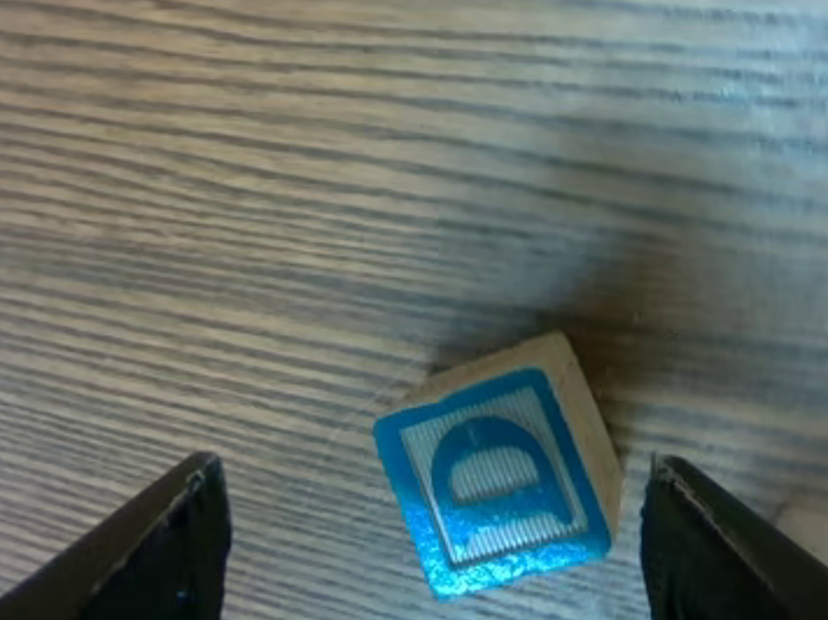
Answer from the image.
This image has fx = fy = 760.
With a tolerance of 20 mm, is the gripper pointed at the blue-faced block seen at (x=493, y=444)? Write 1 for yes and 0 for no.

1

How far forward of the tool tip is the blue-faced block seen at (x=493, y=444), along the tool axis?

15 mm

